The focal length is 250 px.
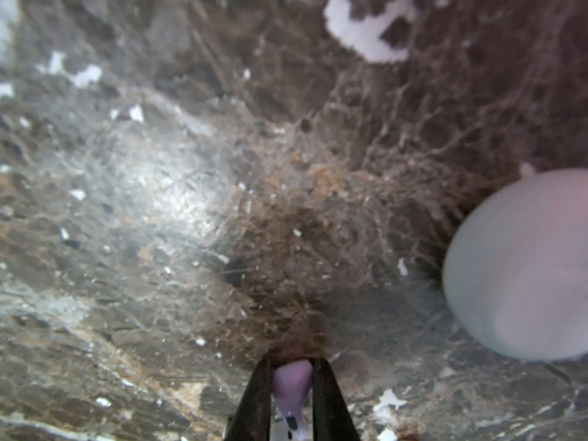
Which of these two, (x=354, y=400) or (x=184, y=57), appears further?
(x=354, y=400)

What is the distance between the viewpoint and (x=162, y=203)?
0.234 ft

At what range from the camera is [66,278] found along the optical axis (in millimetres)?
79

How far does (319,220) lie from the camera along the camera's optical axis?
0.07 meters

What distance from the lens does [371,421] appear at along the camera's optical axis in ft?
0.35

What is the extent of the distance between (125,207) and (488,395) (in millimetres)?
148

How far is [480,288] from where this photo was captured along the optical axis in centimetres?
6.5

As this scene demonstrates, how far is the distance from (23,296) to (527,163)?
0.16 metres

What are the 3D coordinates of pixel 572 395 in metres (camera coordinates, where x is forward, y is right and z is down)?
(0.104, 0.113, 0.066)

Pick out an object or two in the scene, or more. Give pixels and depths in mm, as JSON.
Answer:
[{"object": "table", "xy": [125, 189], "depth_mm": 70}, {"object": "earbud", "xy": [292, 379], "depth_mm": 90}]

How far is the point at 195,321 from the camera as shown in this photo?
8.6 cm

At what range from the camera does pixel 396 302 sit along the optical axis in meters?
0.09

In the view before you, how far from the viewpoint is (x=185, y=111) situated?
63mm

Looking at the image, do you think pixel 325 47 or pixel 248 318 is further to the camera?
pixel 248 318

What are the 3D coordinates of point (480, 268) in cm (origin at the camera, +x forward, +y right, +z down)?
(6.4, 4.6, 1.1)

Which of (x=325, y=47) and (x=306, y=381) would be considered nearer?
(x=325, y=47)

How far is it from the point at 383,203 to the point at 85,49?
82mm

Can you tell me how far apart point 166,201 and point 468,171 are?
84mm
